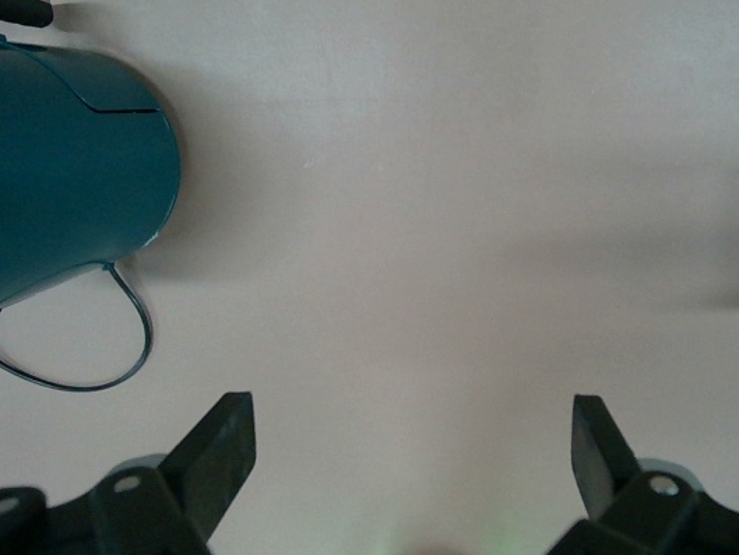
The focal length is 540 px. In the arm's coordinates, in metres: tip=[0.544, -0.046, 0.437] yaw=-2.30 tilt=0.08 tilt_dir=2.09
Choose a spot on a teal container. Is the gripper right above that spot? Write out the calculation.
Teal container: at (80, 185)
Where the gripper would land: (448, 217)
Error right in the picture ~ -0.290 m
Error up in the picture ~ 0.055 m
Picture right, in the arm's axes = (cos(yaw), sin(yaw)) = (cos(-2.30), sin(-2.30)) = (-0.666, -0.746)
Picture up, in the arm's axes = (-sin(yaw), cos(yaw)) = (0.746, -0.666)
Move = error right * picture right + error up * picture up = -0.290 * (-0.666, -0.746) + 0.055 * (0.746, -0.666) = (0.234, 0.180) m
Goal = tip + move = (0.544, -0.046) + (0.234, 0.180) = (0.778, 0.134) m
Distance to move = sqrt(0.234**2 + 0.180**2) = 0.295 m
Lined up (within 0.02 m)? 0.295 >= 0.02, so no
